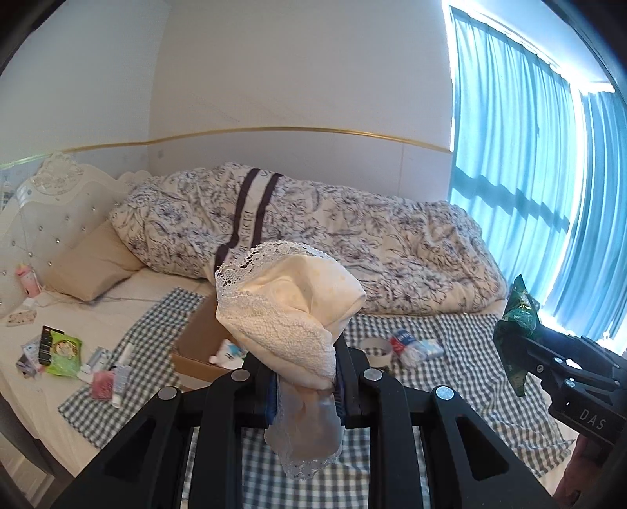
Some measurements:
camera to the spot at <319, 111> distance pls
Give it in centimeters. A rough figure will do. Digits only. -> 117
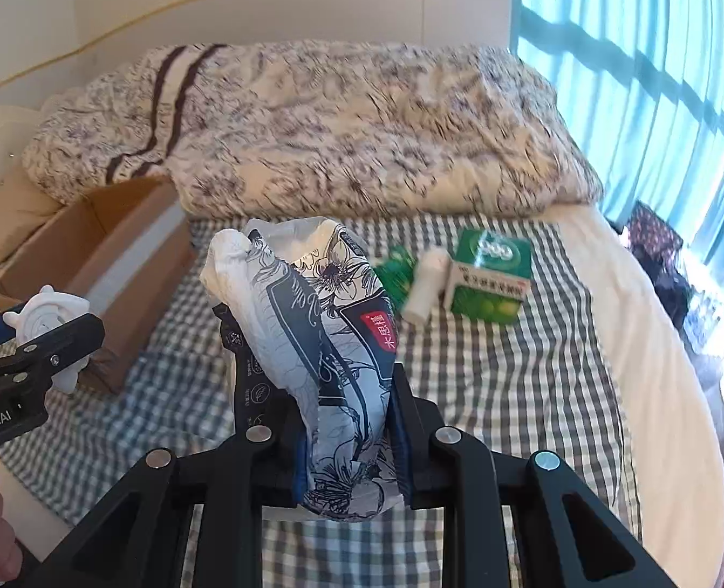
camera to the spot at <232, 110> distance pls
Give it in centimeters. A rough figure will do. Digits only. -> 70
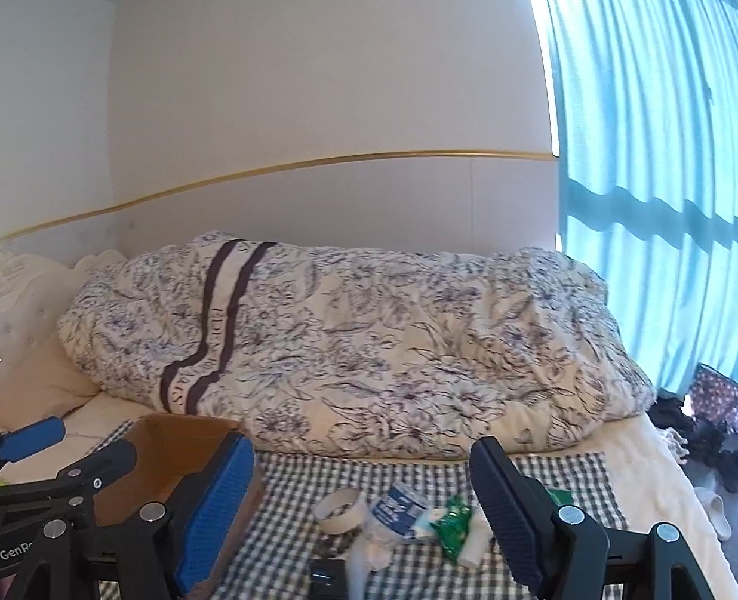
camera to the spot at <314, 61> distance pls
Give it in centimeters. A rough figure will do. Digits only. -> 122
